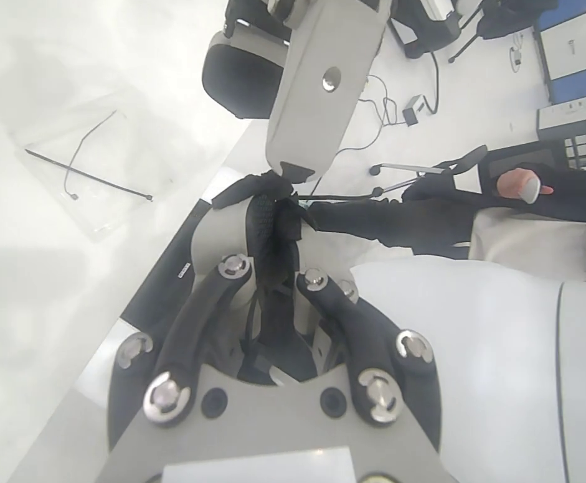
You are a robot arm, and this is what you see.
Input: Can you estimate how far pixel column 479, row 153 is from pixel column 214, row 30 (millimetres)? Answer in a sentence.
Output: My estimate is 1085 millimetres.
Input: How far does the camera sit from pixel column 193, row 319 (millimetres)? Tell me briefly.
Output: 76 millimetres.
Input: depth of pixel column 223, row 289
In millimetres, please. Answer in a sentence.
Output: I'd estimate 80 millimetres.
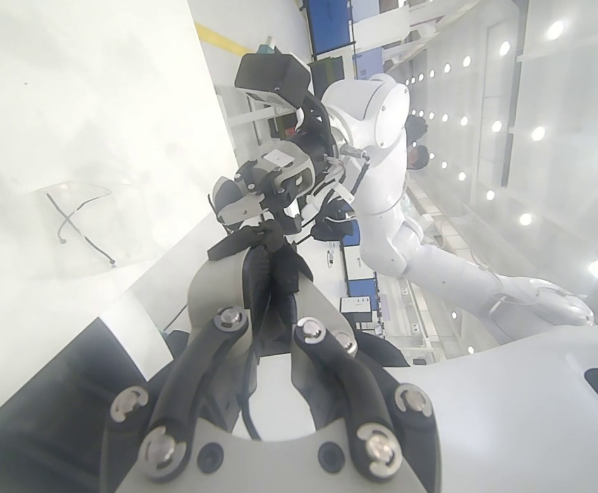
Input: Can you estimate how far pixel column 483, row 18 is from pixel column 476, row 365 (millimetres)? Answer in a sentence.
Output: My estimate is 7000 millimetres.
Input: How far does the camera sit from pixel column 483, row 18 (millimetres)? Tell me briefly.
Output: 5285 millimetres.
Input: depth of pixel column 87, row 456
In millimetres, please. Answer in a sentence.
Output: I'd estimate 528 millimetres.
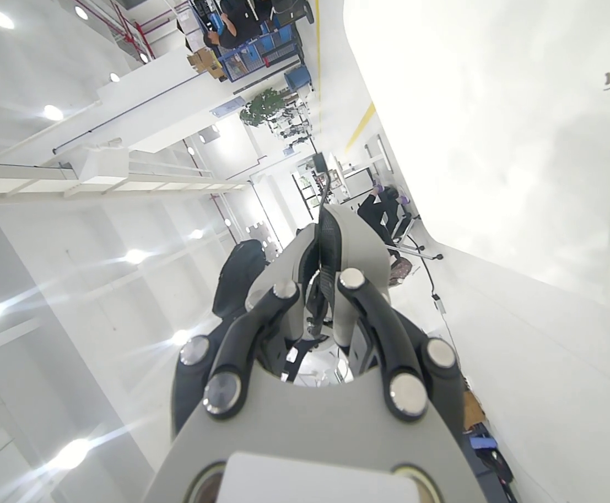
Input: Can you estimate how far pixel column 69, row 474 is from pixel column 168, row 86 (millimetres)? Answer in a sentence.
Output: My estimate is 6326 millimetres.
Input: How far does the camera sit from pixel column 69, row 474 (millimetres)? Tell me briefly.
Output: 3937 millimetres.
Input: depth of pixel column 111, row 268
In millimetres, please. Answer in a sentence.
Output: I'd estimate 4899 millimetres.
